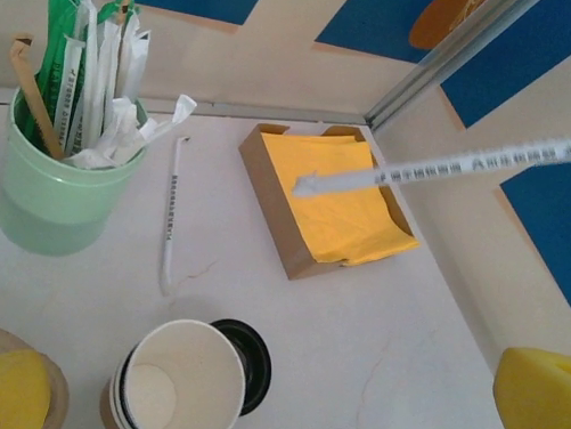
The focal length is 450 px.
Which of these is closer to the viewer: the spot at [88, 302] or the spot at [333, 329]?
The spot at [88, 302].
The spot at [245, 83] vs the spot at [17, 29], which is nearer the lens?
The spot at [17, 29].
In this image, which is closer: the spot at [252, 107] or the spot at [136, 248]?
The spot at [136, 248].
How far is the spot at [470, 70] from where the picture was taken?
77.1 centimetres.
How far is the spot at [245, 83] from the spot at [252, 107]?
6.1 centimetres.
